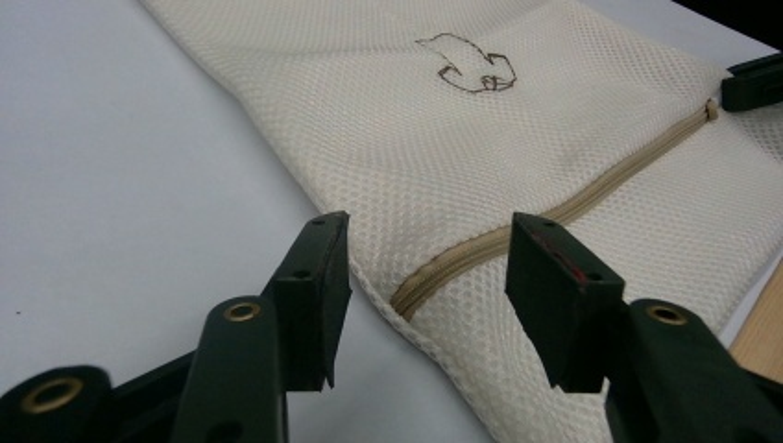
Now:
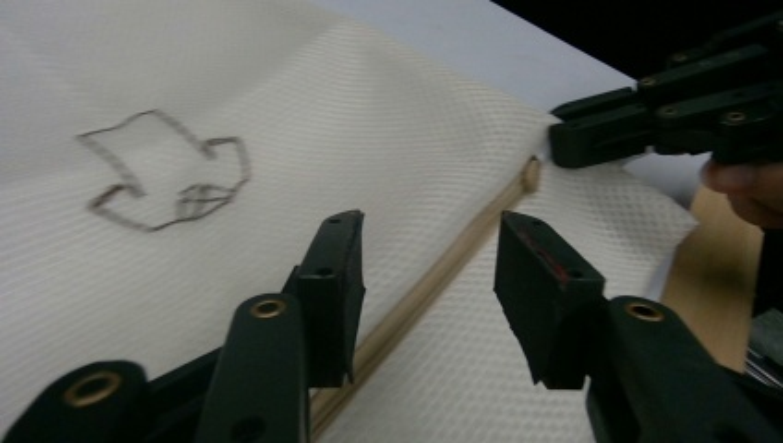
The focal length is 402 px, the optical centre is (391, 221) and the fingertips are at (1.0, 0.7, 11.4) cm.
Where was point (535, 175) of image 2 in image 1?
[714, 109]
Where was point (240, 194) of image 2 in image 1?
[514, 85]
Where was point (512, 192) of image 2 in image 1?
[698, 116]
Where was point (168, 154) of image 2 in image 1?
[469, 56]
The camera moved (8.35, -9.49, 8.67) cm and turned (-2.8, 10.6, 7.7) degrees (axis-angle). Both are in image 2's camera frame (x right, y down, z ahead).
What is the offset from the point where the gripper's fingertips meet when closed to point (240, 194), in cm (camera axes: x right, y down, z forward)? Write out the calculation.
Same point in image 1: (514, 85)
Lens distortion: small
Corrected for the turn = (514, 85) rotated by (2.8, -10.6, -7.7) degrees = (418, 58)
Disparity in x = 418 - 240 = 178 px
Pixels from centre = 418 - 391 = 27 px
Depth = (focal length · move right - pixels from centre · move ahead) / disparity = (402 · 8.35 - 27 · 8.67) / 178 = (3356.7 - 234.09) / 178 = 3122.61 / 178 = 17.5 cm
Right of the camera = (x - centre x) · depth / focal length = (240 - 391) · 17.5 / 402 = -6.6 cm
Down from the camera = (y - centre y) · depth / focal length = (194 - 221) · 17.5 / 402 = -1.2 cm
Offset = (right, down, depth) - fingertips = (-6.6, -1.2, 17.5) - (1.0, 0.7, 11.4) = (-7.6, -1.9, 6.1) cm
If I closed now, would that point be between the fingertips? no
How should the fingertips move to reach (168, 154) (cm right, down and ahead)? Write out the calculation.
Same point in image 1: (469, 56)
Lens distortion: small
Corrected for the turn = (469, 56) rotated by (2.8, -10.6, -7.7) degrees = (371, 31)
Disparity in x = 371 - 168 = 203 px
Pixels from centre = 371 - 391 = -20 px
Depth = (focal length · move right - pixels from centre · move ahead) / disparity = (402 · 8.35 - (-20) · 8.67) / 203 = (3356.7 - (-173.4)) / 203 = 3530.1 / 203 = 17.4 cm
Right of the camera = (x - centre x) · depth / focal length = (168 - 391) · 17.4 / 402 = -9.7 cm
Down from the camera = (y - centre y) · depth / focal length = (154 - 221) · 17.4 / 402 = -2.9 cm
Offset = (right, down, depth) - fingertips = (-9.7, -2.9, 17.4) - (1.0, 0.7, 11.4) = (-10.7, -3.6, 6.0) cm
If I closed now, would that point be between the fingertips? no
